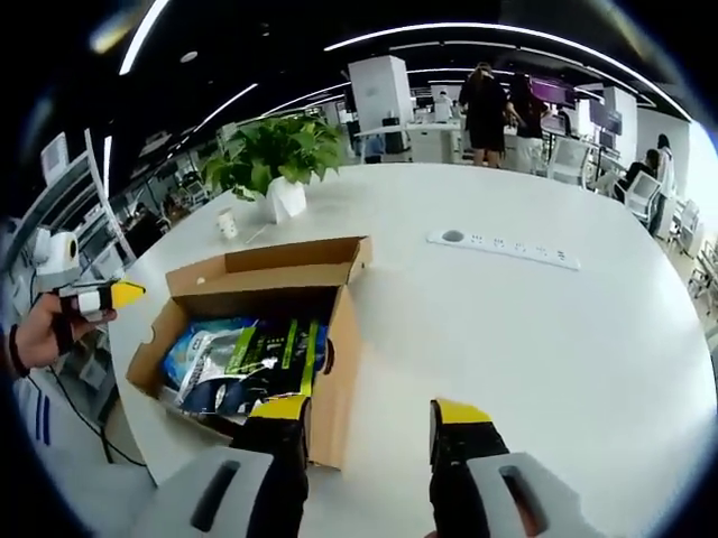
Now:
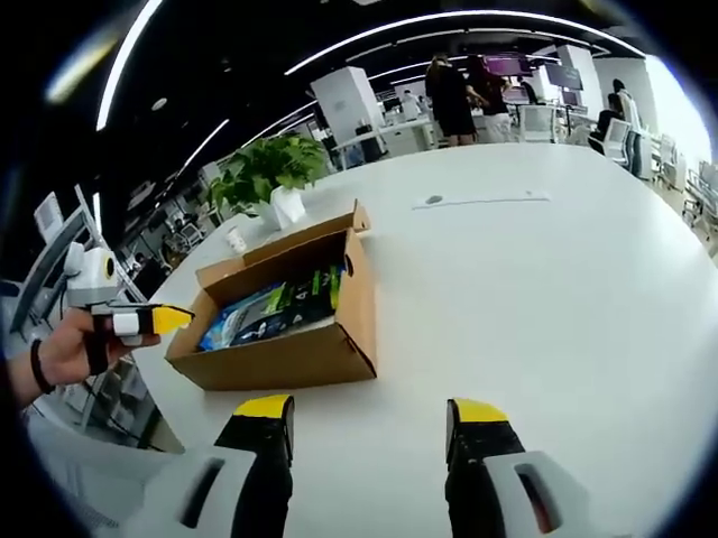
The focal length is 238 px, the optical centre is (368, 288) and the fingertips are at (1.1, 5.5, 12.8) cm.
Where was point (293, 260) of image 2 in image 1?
[270, 298]
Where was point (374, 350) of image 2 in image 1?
[343, 445]
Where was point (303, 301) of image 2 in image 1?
[269, 374]
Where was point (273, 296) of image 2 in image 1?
[241, 340]
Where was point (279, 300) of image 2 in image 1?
[245, 354]
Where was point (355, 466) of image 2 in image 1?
out of view
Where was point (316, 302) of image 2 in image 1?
[284, 381]
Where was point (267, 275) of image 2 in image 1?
[241, 303]
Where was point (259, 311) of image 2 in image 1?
[224, 358]
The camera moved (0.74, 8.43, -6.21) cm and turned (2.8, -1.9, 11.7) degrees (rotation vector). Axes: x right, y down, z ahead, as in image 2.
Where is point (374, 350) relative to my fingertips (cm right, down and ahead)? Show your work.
Same point in image 1: (343, 445)
Lens distortion: too large to triangulate
Estimated depth ≈ 23.8 cm
Right of the camera = (x - centre x) · depth / focal length = (374 - 368) · 23.8 / 238 = 0.6 cm
Down from the camera = (y - centre y) · depth / focal length = (350 - 288) · 23.8 / 238 = 6.2 cm
From the fingertips = (right, down, depth) - fingertips = (0.6, 6.2, 23.8) - (1.1, 5.5, 12.8) = (-0.5, 0.7, 11.0) cm
Between the fingers? no
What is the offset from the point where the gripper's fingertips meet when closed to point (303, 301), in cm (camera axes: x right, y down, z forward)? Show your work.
Same point in image 1: (269, 374)
Lens distortion: too large to triangulate
Estimated depth ≈ 24.4 cm
Right of the camera ≈ -6.8 cm
Down from the camera ≈ 1.4 cm
From the fingertips = (right, down, depth) - fingertips = (-6.8, 1.4, 24.4) - (1.1, 5.5, 12.8) = (-7.9, -4.1, 11.6) cm
Between the fingers? no
